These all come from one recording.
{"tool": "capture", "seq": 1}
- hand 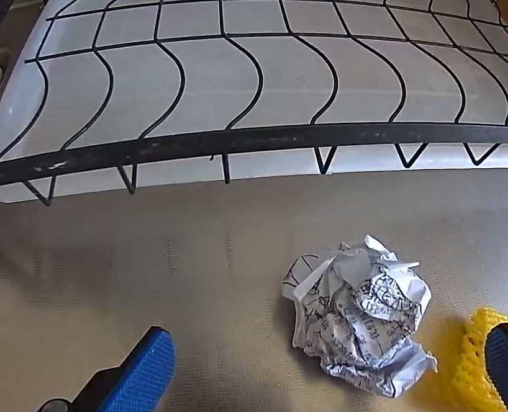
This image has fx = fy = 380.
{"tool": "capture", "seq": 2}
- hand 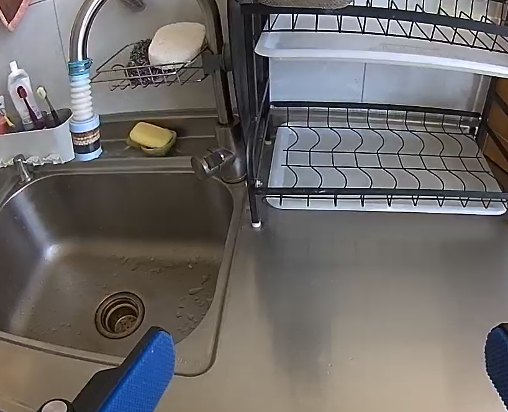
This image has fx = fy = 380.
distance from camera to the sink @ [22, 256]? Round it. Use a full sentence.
Seen from the camera, the sink @ [22, 256] lies at a depth of 76 centimetres.
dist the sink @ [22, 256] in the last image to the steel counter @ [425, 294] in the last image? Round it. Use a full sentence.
Going straight from the sink @ [22, 256] in the last image to the steel counter @ [425, 294] in the last image covers 82 centimetres.
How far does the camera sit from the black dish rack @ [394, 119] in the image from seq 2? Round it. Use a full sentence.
The depth of the black dish rack @ [394, 119] in the image from seq 2 is 67 centimetres.
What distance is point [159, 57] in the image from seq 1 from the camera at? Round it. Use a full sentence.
The picture puts point [159, 57] in the image from seq 1 at a depth of 19 centimetres.
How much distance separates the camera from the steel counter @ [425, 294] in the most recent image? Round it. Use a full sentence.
The estimated depth of the steel counter @ [425, 294] in the most recent image from the camera is 44 centimetres.
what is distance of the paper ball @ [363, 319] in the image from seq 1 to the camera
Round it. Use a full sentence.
The depth of the paper ball @ [363, 319] in the image from seq 1 is 13 centimetres.
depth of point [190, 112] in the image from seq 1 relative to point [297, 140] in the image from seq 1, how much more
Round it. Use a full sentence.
The depth of point [190, 112] in the image from seq 1 exceeds that of point [297, 140] in the image from seq 1 by 5 centimetres.
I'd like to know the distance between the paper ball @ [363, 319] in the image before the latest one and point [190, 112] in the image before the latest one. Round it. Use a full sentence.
The paper ball @ [363, 319] in the image before the latest one and point [190, 112] in the image before the latest one are 11 centimetres apart.
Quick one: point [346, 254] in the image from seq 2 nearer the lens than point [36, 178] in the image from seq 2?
yes
